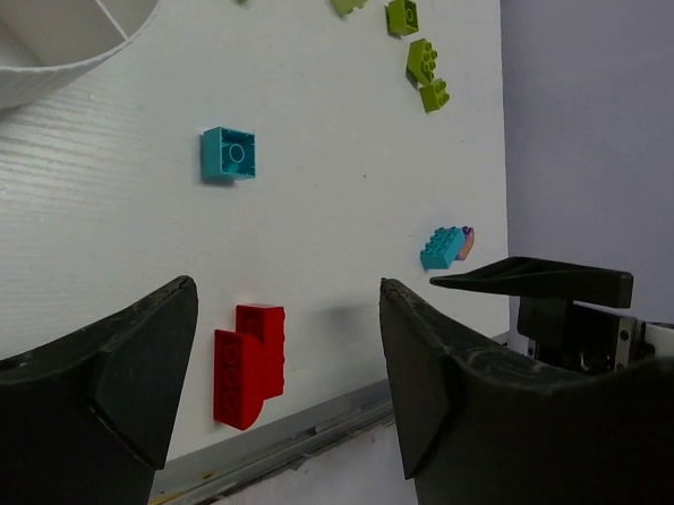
[request] In the picture, if the teal plastic brick near (227, 148) slid a little to the right, would the sideways gap between the teal plastic brick near (227, 148) and the small teal brick near (441, 250) widen?
[reply] No
[request] From the wrist camera's view, on which side of the gripper, right or left, could another object sit while sharing the teal plastic brick near (227, 148)'s side?
[reply] Left
[request] Using a heat-style depth colormap where near is light and far is dark, would the small teal brick near (441, 250) or the teal plastic brick near (227, 148) be the darker patch? Answer the small teal brick near (441, 250) or the teal plastic brick near (227, 148).
[reply] The small teal brick
